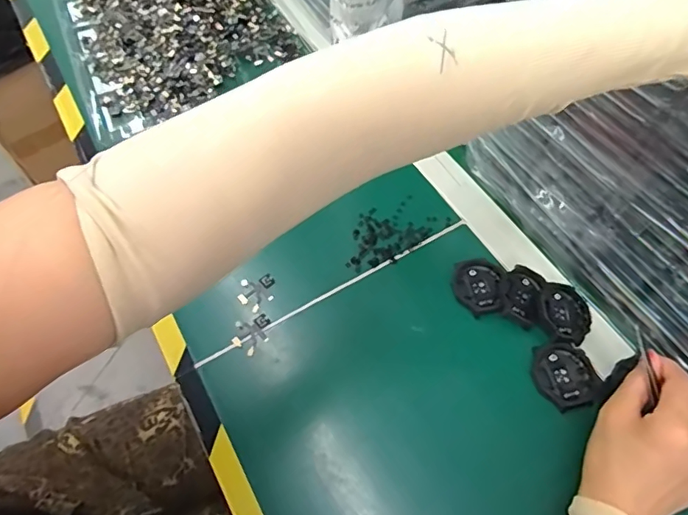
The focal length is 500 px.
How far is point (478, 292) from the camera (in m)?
0.43
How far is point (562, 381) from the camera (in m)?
0.39
